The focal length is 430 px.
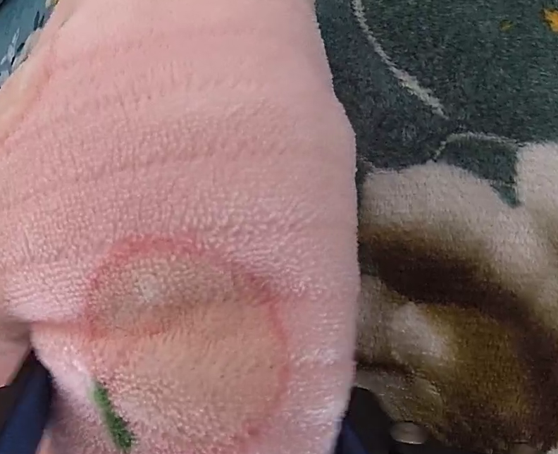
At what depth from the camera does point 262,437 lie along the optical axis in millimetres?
76

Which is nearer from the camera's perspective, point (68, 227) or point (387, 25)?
point (68, 227)

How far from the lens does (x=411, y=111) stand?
4.81 inches

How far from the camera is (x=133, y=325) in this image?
80 millimetres

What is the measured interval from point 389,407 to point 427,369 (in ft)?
0.05

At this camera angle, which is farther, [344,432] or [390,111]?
[390,111]

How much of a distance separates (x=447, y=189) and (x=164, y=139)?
7.7 centimetres

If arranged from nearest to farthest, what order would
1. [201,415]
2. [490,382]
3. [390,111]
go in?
[201,415] < [490,382] < [390,111]

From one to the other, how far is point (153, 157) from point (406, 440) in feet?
0.25

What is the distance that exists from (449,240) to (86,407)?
99mm

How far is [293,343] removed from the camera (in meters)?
0.08

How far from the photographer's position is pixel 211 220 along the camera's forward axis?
0.08 metres

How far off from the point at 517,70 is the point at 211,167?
0.301 feet

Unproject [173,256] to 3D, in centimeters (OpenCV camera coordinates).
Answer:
(-1.9, 0.5, 7.8)

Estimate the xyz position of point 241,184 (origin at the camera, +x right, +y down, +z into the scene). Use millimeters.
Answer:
(-7, -8, 78)

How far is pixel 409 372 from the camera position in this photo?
11.0 centimetres

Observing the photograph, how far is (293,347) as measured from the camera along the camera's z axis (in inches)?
3.10

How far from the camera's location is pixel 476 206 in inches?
4.24

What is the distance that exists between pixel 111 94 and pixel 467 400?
112mm

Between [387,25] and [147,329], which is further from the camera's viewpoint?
[387,25]

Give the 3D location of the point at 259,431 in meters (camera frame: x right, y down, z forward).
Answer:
(-0.002, 0.038, 0.076)

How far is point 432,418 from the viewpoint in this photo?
0.339 feet

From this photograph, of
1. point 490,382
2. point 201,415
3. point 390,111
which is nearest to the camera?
point 201,415
